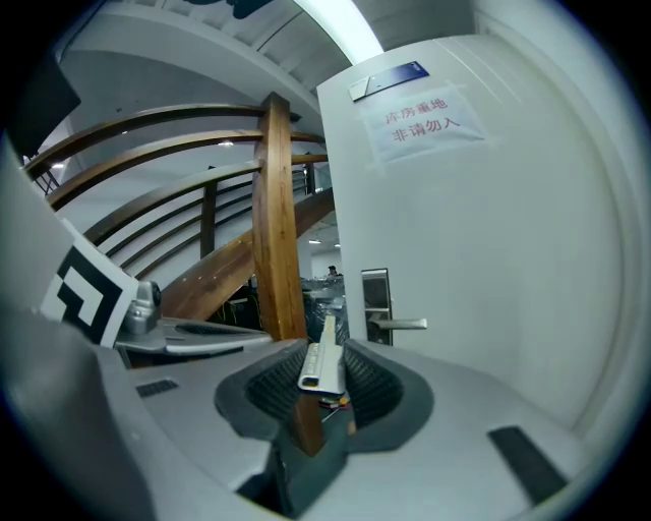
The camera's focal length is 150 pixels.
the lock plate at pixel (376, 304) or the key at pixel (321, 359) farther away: the lock plate
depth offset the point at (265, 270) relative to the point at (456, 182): 351 millimetres
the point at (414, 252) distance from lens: 327 millimetres
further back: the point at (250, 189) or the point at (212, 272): the point at (250, 189)
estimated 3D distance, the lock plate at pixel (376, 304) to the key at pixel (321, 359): 309 millimetres
